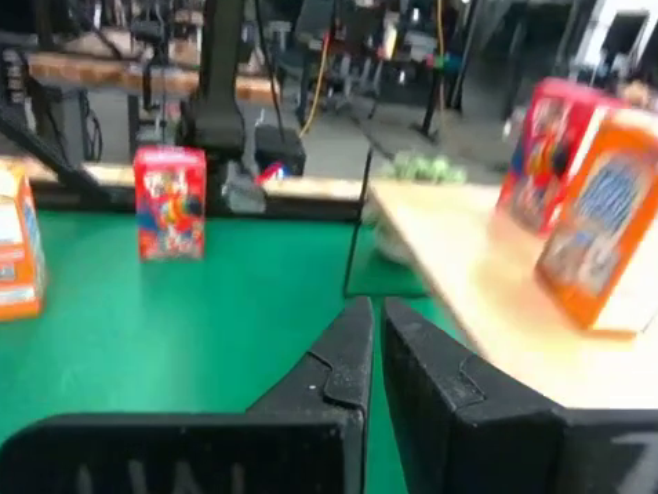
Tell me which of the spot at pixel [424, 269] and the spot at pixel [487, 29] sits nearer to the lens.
The spot at pixel [424, 269]
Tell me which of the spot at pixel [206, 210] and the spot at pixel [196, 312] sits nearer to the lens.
The spot at pixel [196, 312]
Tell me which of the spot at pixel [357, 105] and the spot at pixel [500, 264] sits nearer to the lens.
The spot at pixel [500, 264]
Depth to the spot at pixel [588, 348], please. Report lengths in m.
Roughly 0.261 meters
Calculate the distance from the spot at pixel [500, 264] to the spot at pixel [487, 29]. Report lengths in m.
Roughly 4.747 meters
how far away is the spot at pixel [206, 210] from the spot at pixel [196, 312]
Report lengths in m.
Roughly 0.220 meters
